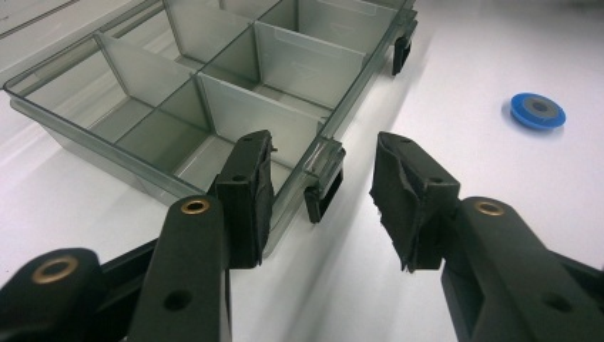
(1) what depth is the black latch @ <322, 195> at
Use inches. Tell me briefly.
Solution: About 4.8 inches.
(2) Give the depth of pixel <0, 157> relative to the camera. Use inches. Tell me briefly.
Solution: Roughly 6.3 inches.
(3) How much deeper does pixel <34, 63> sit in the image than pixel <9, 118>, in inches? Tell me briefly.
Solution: by 1.2 inches
